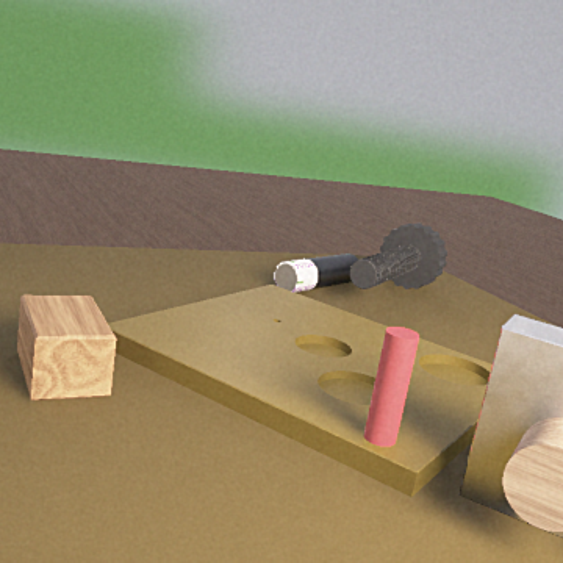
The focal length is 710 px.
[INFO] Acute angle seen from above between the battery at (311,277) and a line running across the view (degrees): 48
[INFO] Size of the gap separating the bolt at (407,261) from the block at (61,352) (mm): 182
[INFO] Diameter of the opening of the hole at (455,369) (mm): 38
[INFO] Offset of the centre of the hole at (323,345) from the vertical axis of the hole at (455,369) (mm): 67
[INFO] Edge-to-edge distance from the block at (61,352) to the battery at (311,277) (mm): 162
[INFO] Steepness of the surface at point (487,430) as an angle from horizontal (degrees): 90
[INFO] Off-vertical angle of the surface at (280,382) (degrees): 90
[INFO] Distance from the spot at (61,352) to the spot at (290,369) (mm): 99
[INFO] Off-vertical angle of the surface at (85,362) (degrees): 0
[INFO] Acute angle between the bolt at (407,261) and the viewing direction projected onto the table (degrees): 29
